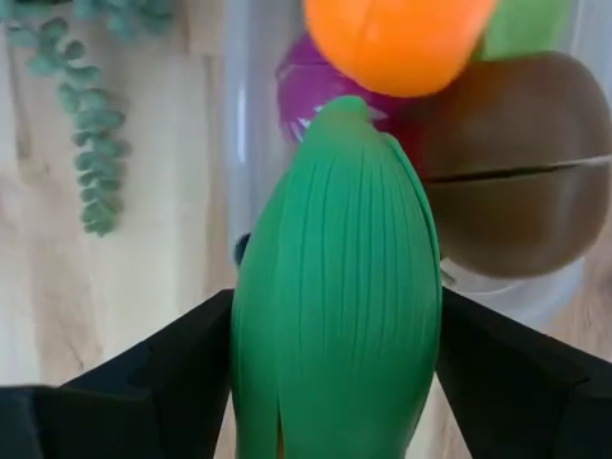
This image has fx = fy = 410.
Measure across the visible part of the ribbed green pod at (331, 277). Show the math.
True span: about 4.1 cm
Endpoints: (239, 277), (439, 277)
Apparent span = 439 - 239 = 200 px
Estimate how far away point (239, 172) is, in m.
0.201
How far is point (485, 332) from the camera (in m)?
0.078
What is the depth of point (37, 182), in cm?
21.8
